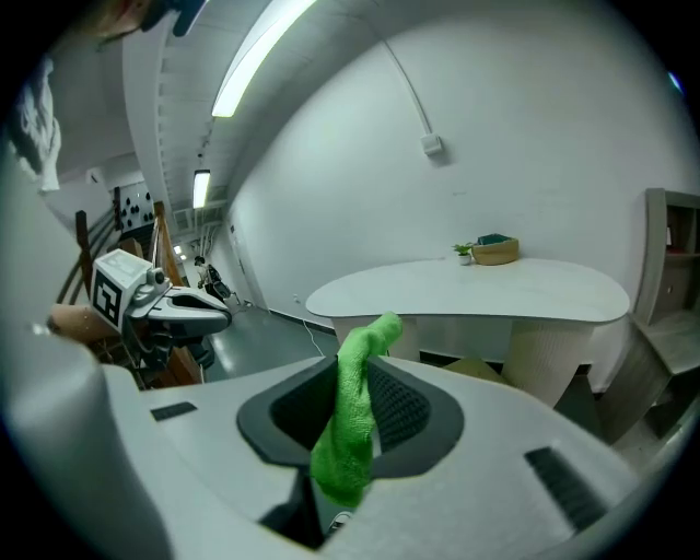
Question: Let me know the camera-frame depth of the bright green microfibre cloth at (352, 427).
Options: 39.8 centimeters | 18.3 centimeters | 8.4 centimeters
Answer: 8.4 centimeters

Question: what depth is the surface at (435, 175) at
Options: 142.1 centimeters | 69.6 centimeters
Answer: 69.6 centimeters

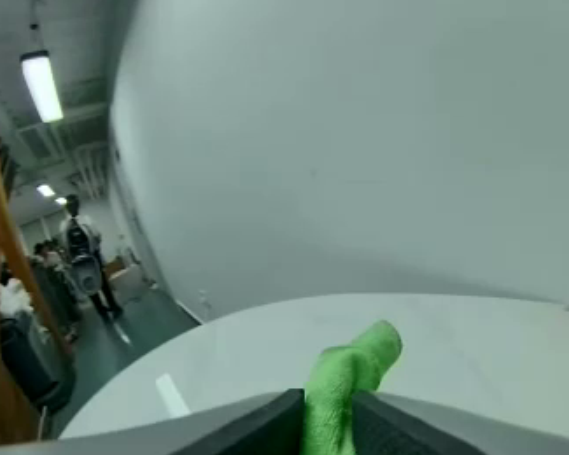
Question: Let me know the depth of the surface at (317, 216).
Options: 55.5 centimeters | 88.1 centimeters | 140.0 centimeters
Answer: 55.5 centimeters

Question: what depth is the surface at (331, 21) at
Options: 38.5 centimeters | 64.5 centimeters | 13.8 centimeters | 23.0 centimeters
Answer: 38.5 centimeters

